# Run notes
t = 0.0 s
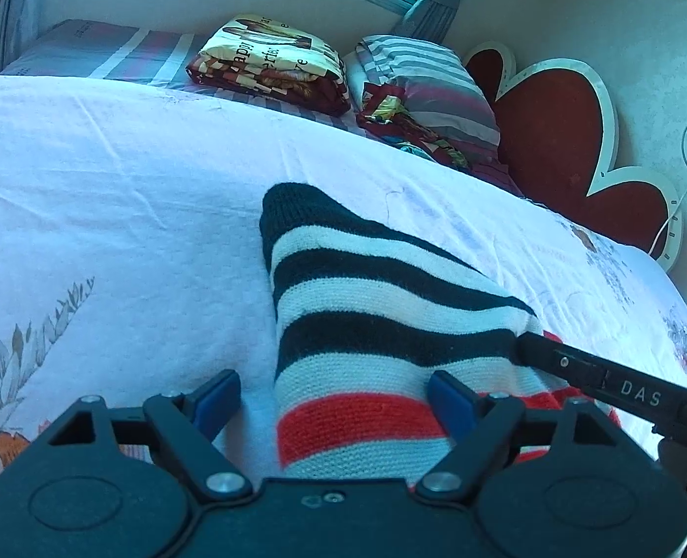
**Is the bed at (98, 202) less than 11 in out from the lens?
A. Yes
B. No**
A

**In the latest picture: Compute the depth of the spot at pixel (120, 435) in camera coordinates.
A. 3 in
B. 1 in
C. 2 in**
A

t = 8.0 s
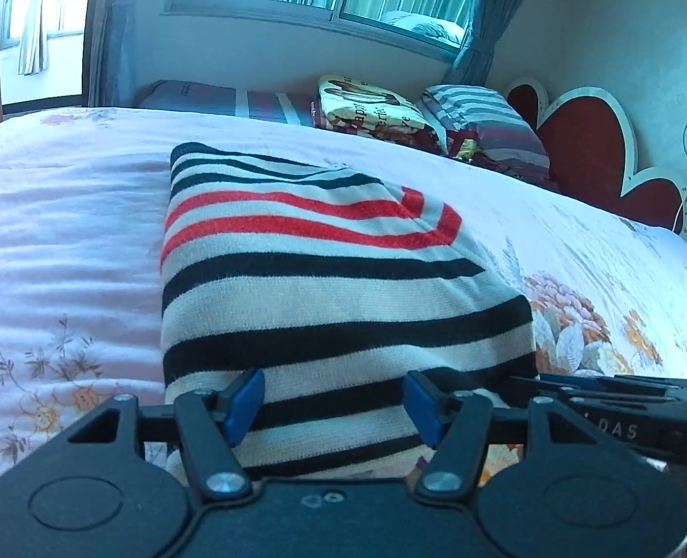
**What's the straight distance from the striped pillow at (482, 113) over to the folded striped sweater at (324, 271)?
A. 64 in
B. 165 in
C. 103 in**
A

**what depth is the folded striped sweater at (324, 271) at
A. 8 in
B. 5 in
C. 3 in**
A

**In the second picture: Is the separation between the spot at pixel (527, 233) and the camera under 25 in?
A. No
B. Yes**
B

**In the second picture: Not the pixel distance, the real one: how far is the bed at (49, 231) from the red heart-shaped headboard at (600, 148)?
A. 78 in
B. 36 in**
A

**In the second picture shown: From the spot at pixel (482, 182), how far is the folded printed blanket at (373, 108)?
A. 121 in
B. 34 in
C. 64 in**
B

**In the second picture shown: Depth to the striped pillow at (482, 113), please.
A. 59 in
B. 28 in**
A

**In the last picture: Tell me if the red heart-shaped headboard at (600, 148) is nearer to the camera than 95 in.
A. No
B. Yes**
B

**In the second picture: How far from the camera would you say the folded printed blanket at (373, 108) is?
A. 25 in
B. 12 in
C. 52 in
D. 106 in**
C

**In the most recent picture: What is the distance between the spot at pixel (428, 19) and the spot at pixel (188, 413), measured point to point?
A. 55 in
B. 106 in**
B

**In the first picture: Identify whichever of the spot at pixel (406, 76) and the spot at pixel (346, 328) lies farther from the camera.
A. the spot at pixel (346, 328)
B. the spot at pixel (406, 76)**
B

